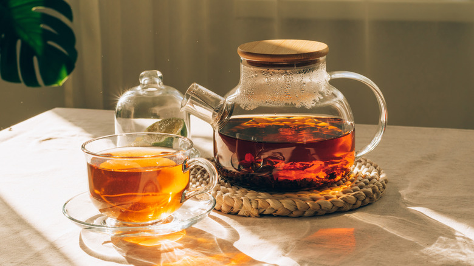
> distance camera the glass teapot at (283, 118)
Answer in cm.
78.6 cm
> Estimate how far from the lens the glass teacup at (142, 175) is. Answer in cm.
69.1 cm
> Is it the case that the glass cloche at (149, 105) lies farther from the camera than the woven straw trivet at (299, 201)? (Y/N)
Y
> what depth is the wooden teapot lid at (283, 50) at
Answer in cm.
77.6 cm
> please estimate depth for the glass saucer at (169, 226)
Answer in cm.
69.2 cm
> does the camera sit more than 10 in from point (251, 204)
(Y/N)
Y
